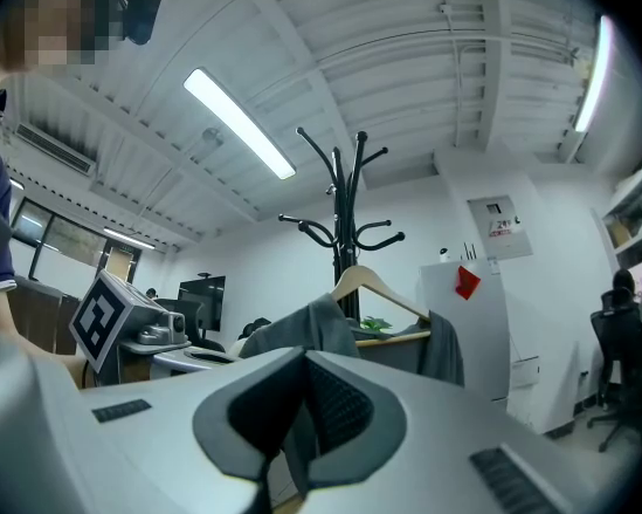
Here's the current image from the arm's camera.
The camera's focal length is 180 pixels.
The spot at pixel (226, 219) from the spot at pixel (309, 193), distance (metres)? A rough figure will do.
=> 1.6
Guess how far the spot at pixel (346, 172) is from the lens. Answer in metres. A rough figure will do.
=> 2.0
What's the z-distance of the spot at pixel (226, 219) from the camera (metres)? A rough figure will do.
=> 2.9
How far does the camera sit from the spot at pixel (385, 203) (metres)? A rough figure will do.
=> 1.9
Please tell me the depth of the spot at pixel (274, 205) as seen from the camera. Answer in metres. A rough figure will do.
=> 2.6
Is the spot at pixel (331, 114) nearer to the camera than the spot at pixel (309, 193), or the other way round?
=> spot at pixel (331, 114)
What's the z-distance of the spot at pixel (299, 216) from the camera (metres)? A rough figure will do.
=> 2.3
